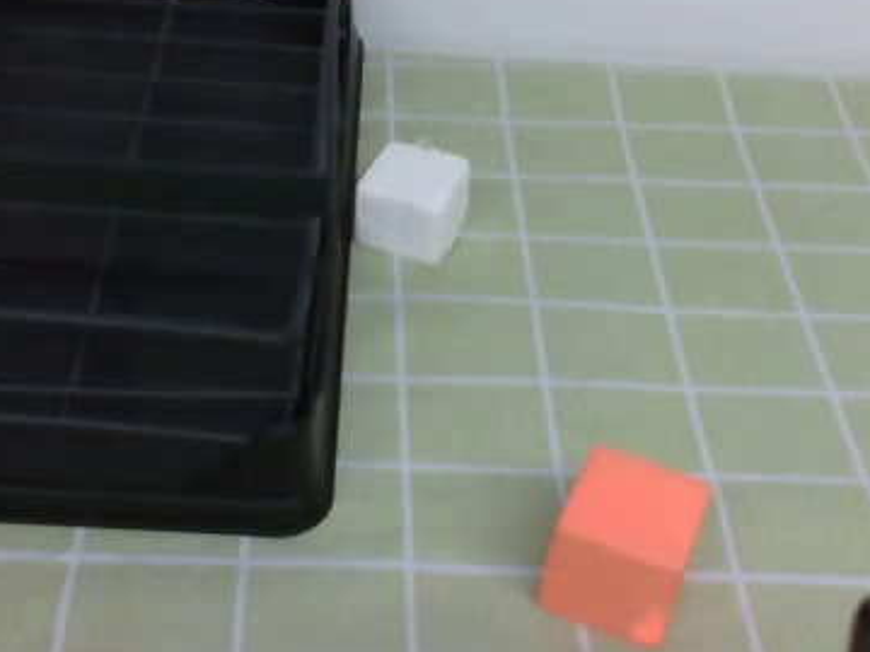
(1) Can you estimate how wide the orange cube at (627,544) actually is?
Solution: To fit around the orange cube at (627,544), the fingers should spread 1.5 in.
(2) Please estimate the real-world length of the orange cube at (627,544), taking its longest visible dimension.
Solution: Measured end to end, the orange cube at (627,544) is approximately 2.1 in.
